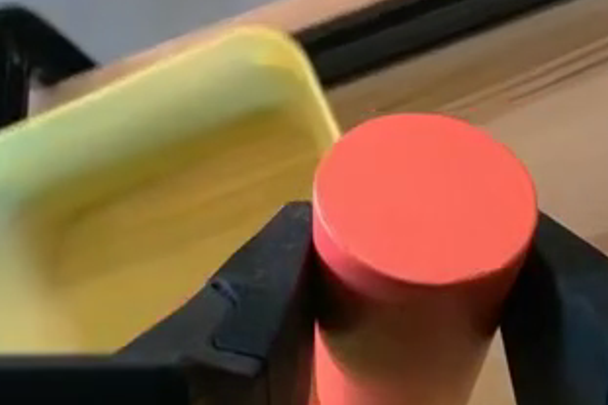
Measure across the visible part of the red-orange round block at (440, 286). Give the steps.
Actual size ≈ 2.5 cm
Edge pixels: (325, 286), (511, 286)
Size in pixels = 511 - 325 = 186 px
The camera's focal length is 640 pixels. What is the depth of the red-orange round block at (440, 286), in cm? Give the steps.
Distance = focal length × actual size / size in pixels = 640 × 2.5 / 186 = 8.6 cm
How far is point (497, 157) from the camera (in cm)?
9.0
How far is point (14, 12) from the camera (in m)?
0.247
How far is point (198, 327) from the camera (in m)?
0.064
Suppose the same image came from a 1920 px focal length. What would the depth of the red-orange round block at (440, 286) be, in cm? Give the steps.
Distance = focal length × actual size / size in pixels = 1920 × 2.5 / 186 = 25.8 cm
